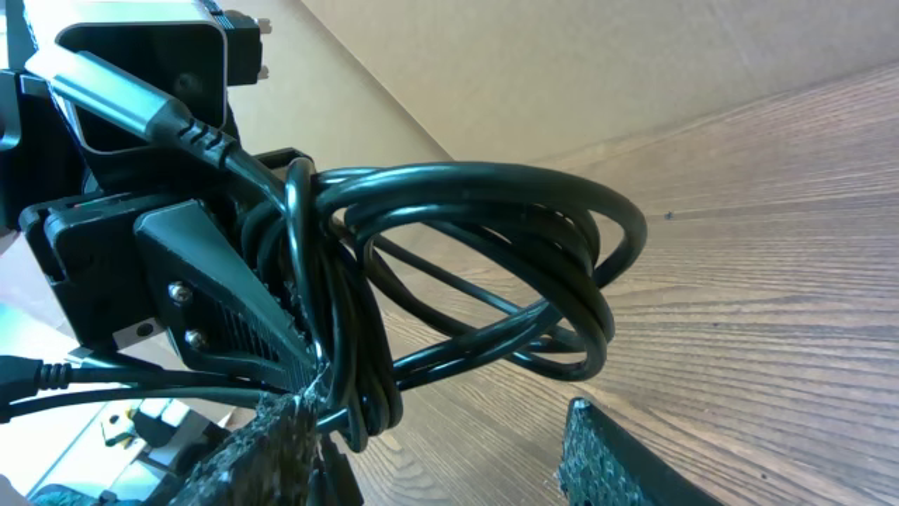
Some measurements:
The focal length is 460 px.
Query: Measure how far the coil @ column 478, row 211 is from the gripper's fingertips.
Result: 0.043 meters
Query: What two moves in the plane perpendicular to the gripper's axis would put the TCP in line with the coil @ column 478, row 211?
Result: 0.006 meters to the right and 0.042 meters up
